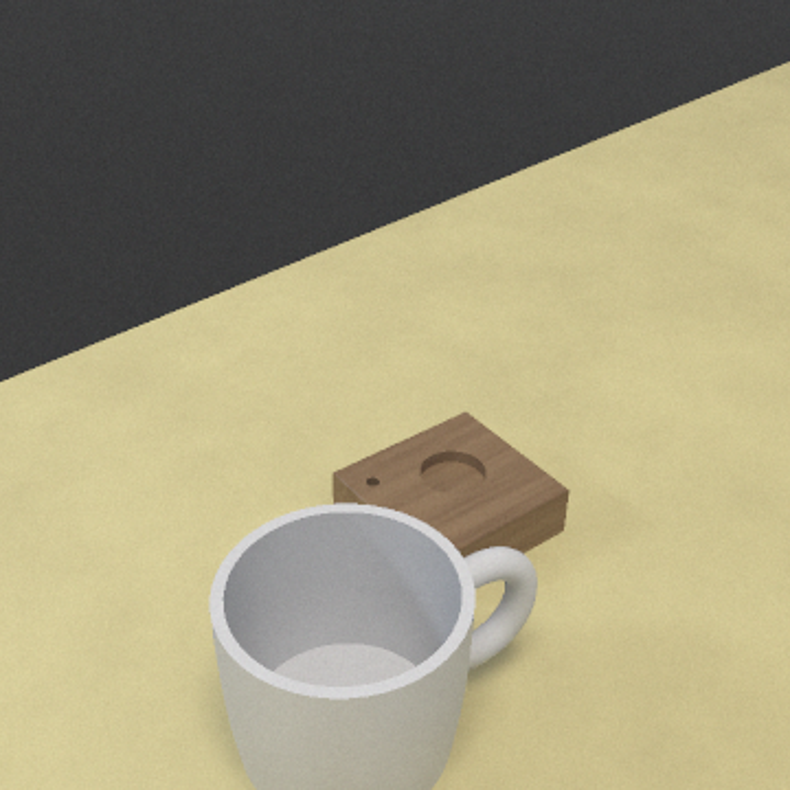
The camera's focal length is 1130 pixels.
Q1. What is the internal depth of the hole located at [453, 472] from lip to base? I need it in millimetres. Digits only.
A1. 5

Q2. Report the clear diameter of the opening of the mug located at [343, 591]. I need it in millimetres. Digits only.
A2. 65

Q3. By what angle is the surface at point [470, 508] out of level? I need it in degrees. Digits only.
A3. 0

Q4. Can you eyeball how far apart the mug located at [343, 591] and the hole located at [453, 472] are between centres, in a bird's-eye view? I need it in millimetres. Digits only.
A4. 105

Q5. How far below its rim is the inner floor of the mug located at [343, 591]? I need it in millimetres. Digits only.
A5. 54

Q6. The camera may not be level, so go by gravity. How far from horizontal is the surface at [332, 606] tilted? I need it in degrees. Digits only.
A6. 85

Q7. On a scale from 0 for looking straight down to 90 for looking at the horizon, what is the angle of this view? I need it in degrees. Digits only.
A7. 54

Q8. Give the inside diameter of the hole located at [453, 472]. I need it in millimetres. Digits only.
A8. 25

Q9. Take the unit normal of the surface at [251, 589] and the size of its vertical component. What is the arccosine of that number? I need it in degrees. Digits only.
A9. 89

